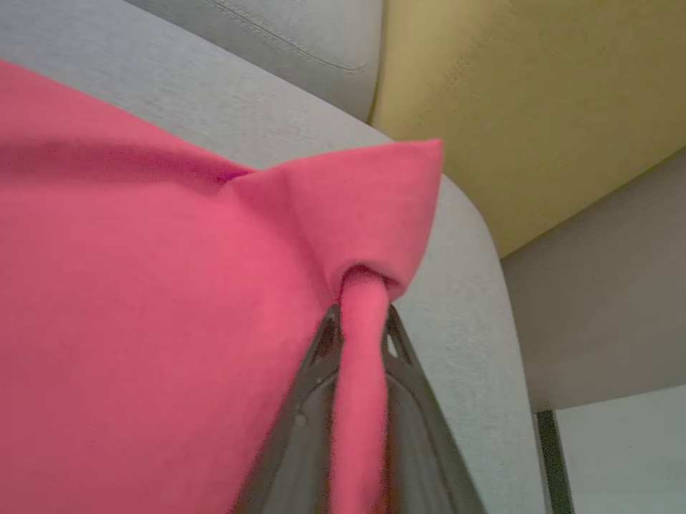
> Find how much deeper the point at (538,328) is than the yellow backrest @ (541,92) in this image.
Measured from the camera, the point at (538,328) sits behind the yellow backrest @ (541,92) by 14 centimetres.
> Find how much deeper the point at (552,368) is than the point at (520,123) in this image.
Measured from the camera, the point at (552,368) sits behind the point at (520,123) by 8 centimetres.
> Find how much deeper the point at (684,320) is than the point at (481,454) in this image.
Measured from the camera, the point at (684,320) sits behind the point at (481,454) by 14 centimetres.
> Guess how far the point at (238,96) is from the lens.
By my estimate, the point at (238,96) is 26 centimetres from the camera.
